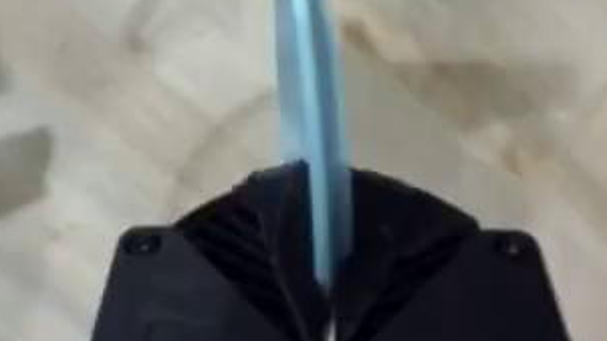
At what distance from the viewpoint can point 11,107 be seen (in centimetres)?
46.3

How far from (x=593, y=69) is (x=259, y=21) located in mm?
218

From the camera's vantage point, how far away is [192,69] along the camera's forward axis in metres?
0.463

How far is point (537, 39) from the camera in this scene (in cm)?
46.7

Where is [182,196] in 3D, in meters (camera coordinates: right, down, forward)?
(-0.077, 0.016, 0.473)

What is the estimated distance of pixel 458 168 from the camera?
1.561 ft

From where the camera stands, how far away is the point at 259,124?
46.8 cm

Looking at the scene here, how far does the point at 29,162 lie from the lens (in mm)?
468

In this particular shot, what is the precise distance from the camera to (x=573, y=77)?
47.1 cm

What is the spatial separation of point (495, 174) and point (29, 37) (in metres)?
0.307

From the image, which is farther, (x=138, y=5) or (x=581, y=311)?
(x=581, y=311)

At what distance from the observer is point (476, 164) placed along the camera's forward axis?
47.6 centimetres

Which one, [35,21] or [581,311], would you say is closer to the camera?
[35,21]

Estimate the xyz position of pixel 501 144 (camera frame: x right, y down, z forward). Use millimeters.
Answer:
(128, -17, 475)

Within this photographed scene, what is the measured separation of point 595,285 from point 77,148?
0.348 m

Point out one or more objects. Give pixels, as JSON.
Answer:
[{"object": "sky-blue plate", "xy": [311, 105]}]

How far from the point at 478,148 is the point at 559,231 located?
0.255 feet
